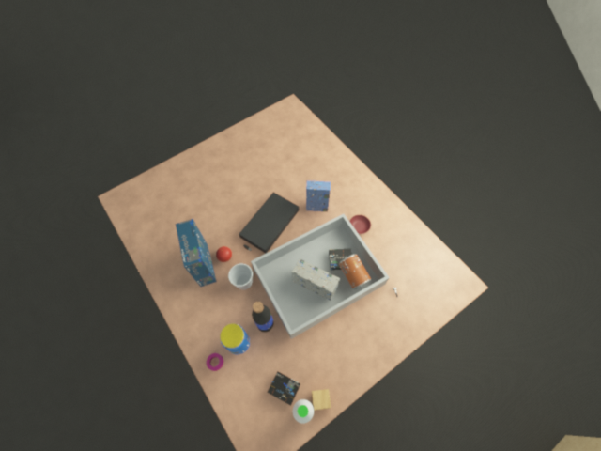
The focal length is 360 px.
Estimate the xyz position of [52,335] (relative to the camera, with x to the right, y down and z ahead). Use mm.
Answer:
(-1449, 644, 2102)

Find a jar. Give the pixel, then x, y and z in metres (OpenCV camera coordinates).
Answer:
(235, 339), at (-0.204, 0.356, 1.124)

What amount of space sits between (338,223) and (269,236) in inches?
10.94

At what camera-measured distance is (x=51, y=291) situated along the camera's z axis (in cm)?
222.6

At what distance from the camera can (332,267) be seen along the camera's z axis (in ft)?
4.409

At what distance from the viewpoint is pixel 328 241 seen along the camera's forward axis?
4.668ft

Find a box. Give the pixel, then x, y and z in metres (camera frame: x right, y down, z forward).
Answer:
(269, 222), at (-0.125, -0.013, 1.431)

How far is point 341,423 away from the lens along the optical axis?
1.881 meters

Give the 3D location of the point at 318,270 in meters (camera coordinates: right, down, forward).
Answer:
(0.064, 0.156, 1.264)

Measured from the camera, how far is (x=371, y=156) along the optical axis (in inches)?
105.73

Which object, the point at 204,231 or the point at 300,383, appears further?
the point at 204,231

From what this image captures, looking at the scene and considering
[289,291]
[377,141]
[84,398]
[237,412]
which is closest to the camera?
[237,412]

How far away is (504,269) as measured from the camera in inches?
89.16

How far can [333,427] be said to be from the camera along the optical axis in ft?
6.146

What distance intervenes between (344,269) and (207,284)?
510 millimetres

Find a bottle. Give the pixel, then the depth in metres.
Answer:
[262, 317], 1.123 metres

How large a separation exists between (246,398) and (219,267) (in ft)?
1.556

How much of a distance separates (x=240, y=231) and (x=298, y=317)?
398 mm

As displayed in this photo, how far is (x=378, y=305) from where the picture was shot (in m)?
1.306

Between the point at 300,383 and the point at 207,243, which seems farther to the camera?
the point at 207,243
